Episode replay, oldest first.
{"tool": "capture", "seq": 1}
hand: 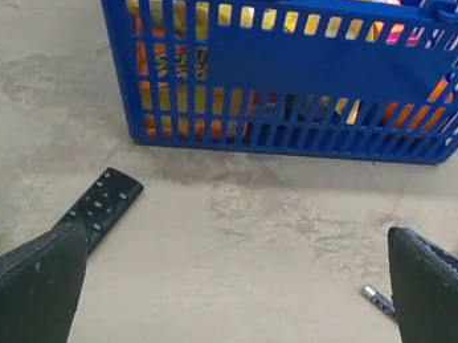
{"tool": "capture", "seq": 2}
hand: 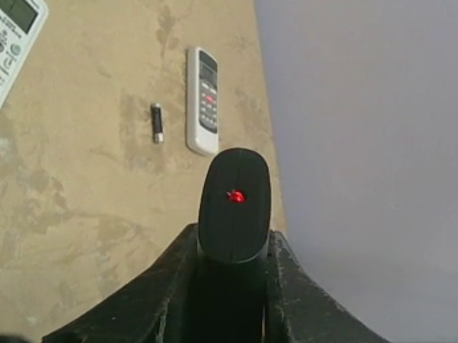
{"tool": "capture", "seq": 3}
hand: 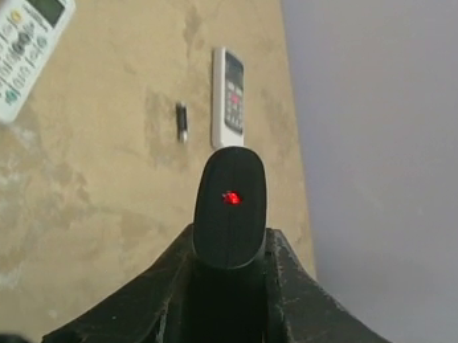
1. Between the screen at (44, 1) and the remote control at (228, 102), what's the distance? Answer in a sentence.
From the screen at (44, 1) to the remote control at (228, 102) it is 10.9 inches.
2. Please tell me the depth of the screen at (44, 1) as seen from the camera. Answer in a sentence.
As far as I can tell, the screen at (44, 1) is 15.3 inches from the camera.
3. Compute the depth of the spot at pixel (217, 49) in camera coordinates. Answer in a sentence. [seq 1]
The estimated depth of the spot at pixel (217, 49) from the camera is 15.5 inches.
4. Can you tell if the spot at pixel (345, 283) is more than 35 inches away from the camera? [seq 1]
No.
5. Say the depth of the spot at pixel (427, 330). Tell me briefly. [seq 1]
The depth of the spot at pixel (427, 330) is 4.4 inches.
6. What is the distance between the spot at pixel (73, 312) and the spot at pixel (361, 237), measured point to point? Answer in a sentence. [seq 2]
The segment joining the spot at pixel (73, 312) and the spot at pixel (361, 237) has a length of 20.6 inches.
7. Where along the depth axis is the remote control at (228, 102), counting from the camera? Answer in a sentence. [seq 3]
As far as I can tell, the remote control at (228, 102) is 24.6 inches from the camera.
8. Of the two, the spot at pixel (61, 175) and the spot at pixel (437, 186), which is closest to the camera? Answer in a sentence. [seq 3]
Looking at the spot at pixel (61, 175) and the spot at pixel (437, 186), what sits nearer the lens is the spot at pixel (61, 175).
